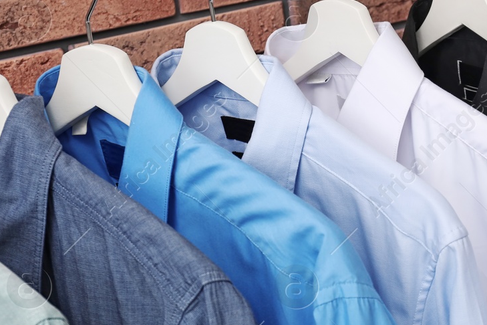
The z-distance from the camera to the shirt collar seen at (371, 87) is 105.5 cm.
